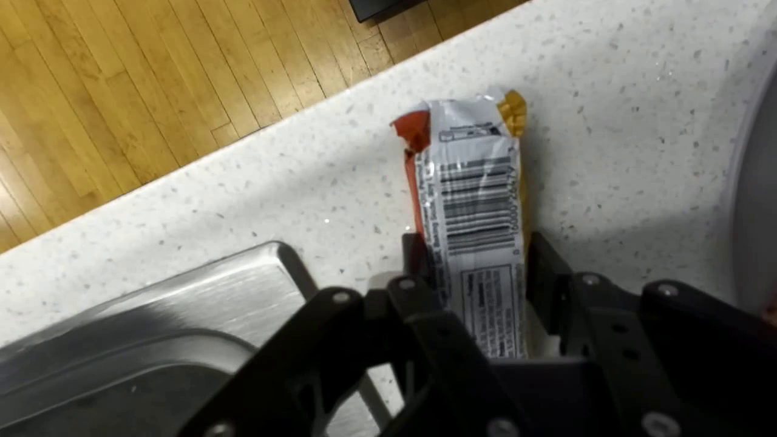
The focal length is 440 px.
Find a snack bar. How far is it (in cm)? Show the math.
Pixel: (479, 201)
Edges: (415, 225), (526, 222)
Size in the image = sqrt((526 - 415)^2 + (225 - 222)^2) = 111 px
Actual size: about 3.8 cm
Depth = focal length * actual size / size in the image = 440 * 3.8 / 111 = 15.1 cm
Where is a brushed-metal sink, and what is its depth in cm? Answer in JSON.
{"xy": [261, 278], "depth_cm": 19.2}
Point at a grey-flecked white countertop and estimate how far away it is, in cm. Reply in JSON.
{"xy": [607, 73], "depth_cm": 15.8}
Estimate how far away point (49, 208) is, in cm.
116.2
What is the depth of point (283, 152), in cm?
18.0
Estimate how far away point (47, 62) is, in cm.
107.5
